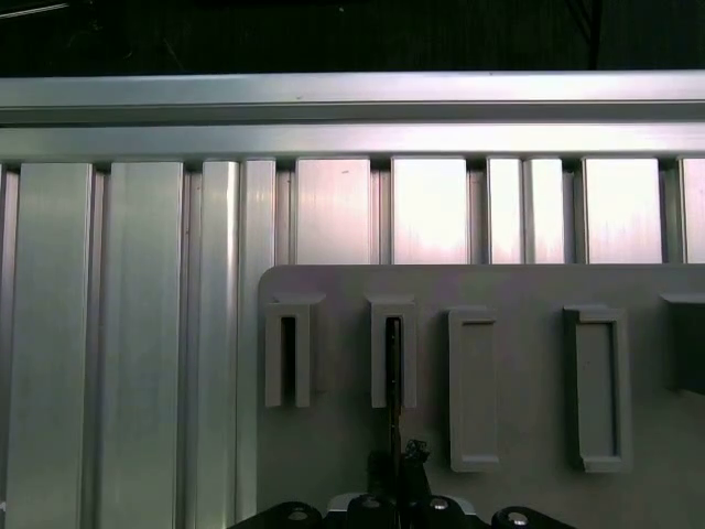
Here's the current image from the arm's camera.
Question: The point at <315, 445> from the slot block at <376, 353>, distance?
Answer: It comes to 0.049 meters.

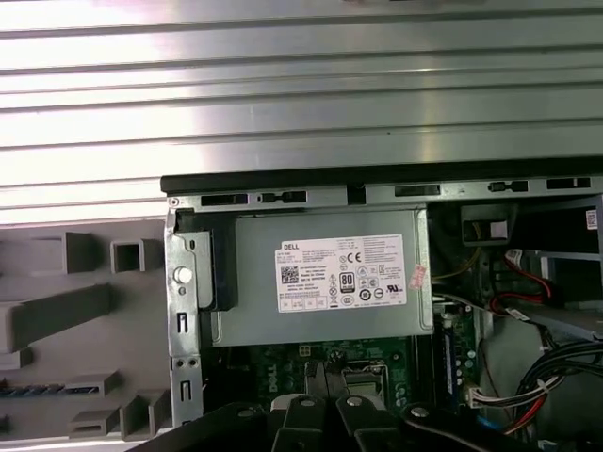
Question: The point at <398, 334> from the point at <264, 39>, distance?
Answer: It comes to 0.322 meters.

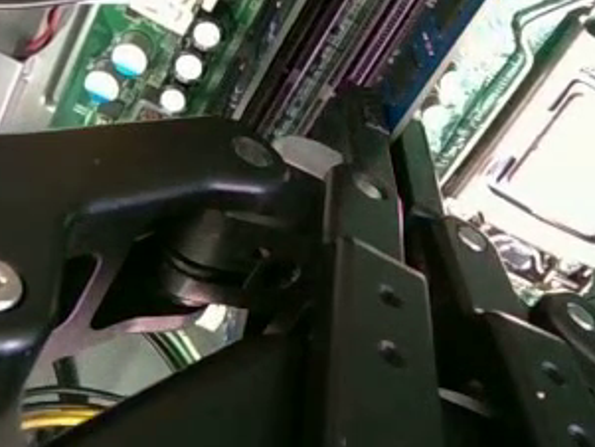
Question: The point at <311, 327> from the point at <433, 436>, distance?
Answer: It comes to 0.021 meters.

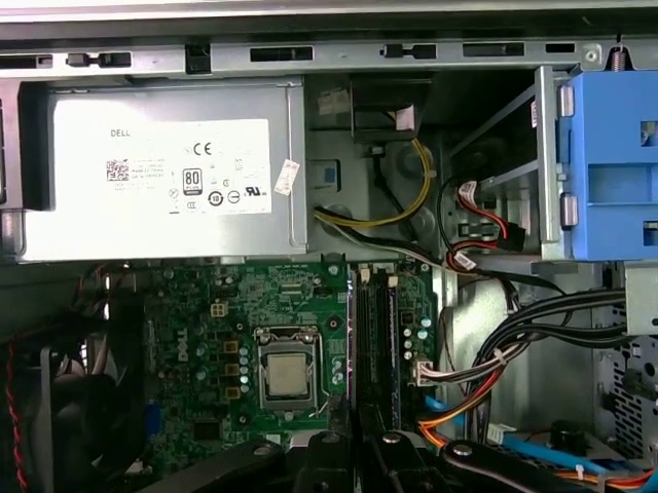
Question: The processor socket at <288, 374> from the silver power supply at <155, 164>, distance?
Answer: It comes to 0.199 meters.

